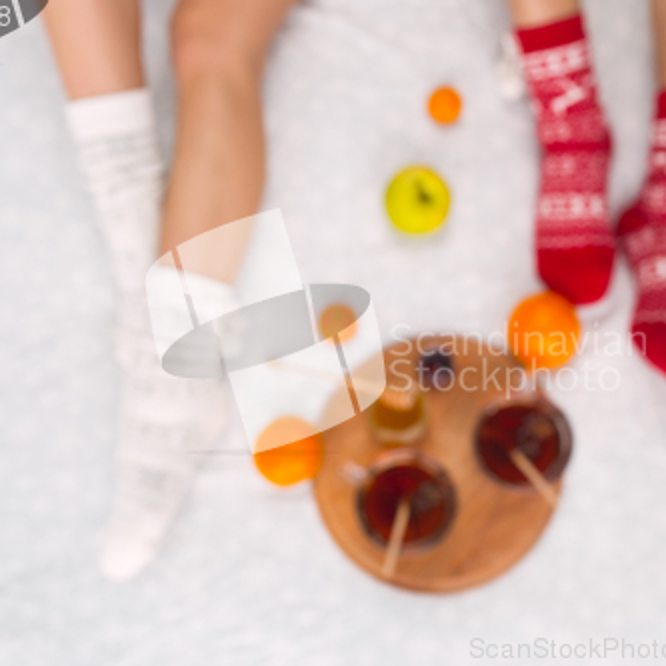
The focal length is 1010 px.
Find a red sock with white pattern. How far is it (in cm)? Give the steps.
Location: (569, 163)
Edge pixels: (557, 23), (583, 303)
Size in the image = √((583 − 557)² + (303 − 23)²) = 281 px
Actual size ≈ 28.6 cm
Depth = focal length × actual size ÷ size in the image = 1010 × 28.6 ÷ 281 = 102.8 cm
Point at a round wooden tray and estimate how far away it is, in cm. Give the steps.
Location: (453, 449)
Edge pixels: (435, 339), (441, 591)
Size in the image = √((441 − 435)² + (591 − 339)²) = 252 px
Actual size ≈ 23.1 cm
Depth = focal length × actual size ÷ size in the image = 1010 × 23.1 ÷ 252 = 92.6 cm
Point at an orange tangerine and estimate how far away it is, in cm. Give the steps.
Location: (543, 331)
Edge pixels: (531, 369), (557, 295)
Size in the image = √((557 − 531)² + (369 − 295)²) = 78 px
Actual size ≈ 7.6 cm
Depth = focal length × actual size ÷ size in the image = 1010 × 7.6 ÷ 78 = 98.4 cm
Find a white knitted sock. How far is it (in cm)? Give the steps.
Location: (149, 391)
Edge pixels: (121, 95), (153, 559)
Size in the image = √((153 − 121)² + (559 − 95)²) = 465 px
Actual size ≈ 44.1 cm
Depth = focal length × actual size ÷ size in the image = 1010 × 44.1 ÷ 465 = 95.8 cm
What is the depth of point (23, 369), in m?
1.023
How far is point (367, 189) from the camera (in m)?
1.071
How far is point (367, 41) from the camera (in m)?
1.099
